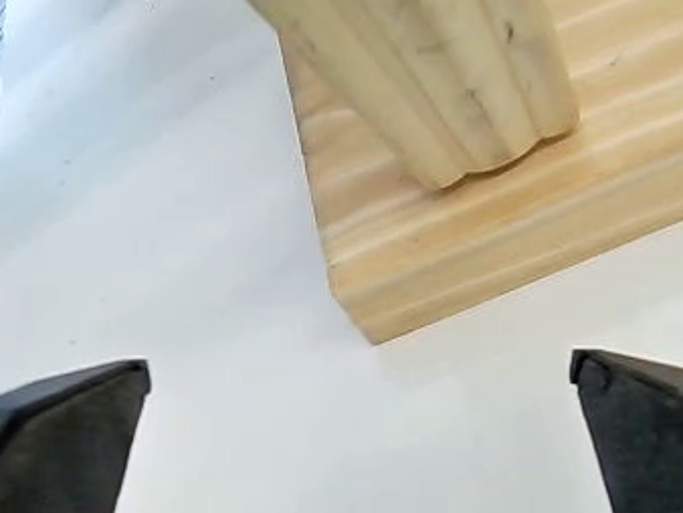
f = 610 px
Along the camera's viewing axis, point x=403, y=322 is 15.7 centimeters out.
In camera coordinates, point x=591, y=297 has a depth of 13.9 centimeters.
The straight-line distance between point x=403, y=322 and point x=593, y=178 is 5.7 centimeters.
Out of point x=1, y=362 and point x=593, y=178, the one further from the camera is point x=1, y=362.
Point x=43, y=303 sits 24.4 centimeters from the camera.
Between point x=399, y=35 and point x=184, y=150, the one closer to the camera is point x=399, y=35.
